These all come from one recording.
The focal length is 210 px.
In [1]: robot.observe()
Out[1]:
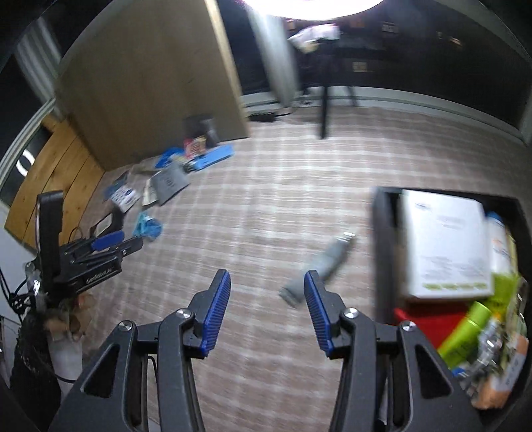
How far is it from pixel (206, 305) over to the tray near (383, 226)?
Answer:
~0.192 m
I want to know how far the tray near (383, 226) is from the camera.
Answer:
~0.196 m
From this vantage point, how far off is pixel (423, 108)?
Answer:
~0.332 m
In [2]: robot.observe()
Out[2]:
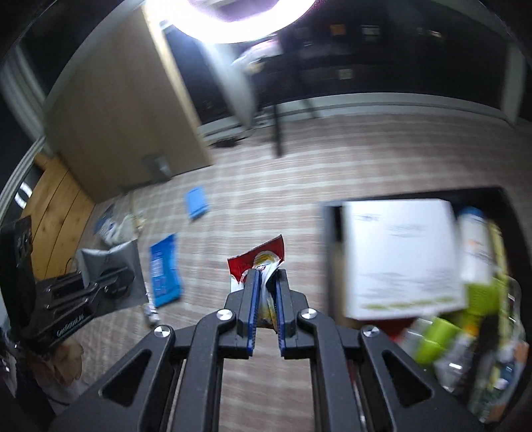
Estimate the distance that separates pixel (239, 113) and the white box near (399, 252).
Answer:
~0.425 m
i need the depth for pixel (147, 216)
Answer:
~0.399 m
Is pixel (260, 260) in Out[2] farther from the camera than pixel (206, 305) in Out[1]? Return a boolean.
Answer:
true
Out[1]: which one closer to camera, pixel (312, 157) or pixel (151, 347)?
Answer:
pixel (151, 347)
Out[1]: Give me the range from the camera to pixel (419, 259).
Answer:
~0.154 m
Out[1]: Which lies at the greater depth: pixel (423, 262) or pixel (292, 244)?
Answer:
pixel (292, 244)
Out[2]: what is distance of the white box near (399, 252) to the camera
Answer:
~0.157 m
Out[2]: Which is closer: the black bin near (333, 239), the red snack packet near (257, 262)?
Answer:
the red snack packet
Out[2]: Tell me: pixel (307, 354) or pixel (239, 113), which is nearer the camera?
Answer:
pixel (307, 354)
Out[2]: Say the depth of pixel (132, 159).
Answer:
~0.415 m
